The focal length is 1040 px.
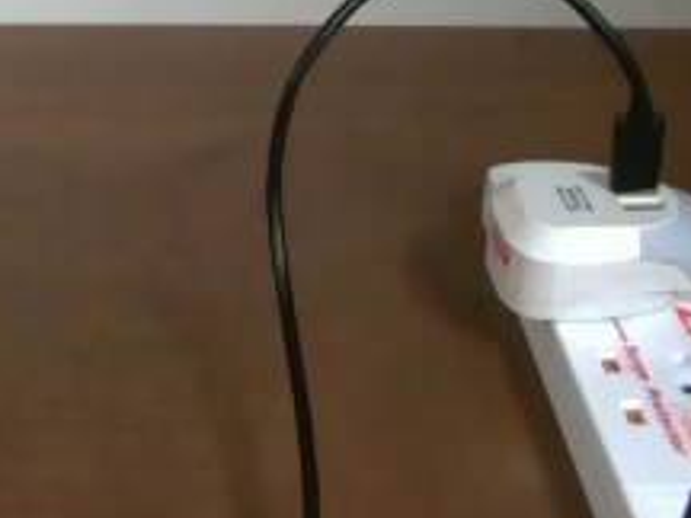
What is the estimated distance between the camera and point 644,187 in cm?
36.8

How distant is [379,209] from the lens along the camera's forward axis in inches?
18.12

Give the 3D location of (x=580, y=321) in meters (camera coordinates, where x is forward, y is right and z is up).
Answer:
(0.363, 0.075, -0.019)

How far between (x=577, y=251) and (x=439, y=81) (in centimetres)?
23.3

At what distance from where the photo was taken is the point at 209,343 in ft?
1.240

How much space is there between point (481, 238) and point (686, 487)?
16.0 cm

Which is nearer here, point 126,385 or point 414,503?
point 414,503

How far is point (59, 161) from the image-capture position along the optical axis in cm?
47.3

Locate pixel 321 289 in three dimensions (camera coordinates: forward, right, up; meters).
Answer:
(0.409, -0.011, -0.011)

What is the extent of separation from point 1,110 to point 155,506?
0.883 ft

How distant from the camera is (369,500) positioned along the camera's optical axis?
1.072 ft

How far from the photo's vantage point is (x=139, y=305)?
39.1cm

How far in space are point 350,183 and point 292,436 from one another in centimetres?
16.0

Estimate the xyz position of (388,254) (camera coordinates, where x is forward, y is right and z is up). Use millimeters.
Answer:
(433, 16, 3)

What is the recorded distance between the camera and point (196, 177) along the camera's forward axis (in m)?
0.468

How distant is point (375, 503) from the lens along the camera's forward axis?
0.326 metres

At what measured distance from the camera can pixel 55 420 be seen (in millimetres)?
339

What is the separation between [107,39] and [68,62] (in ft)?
0.118

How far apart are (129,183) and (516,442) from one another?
0.207 meters
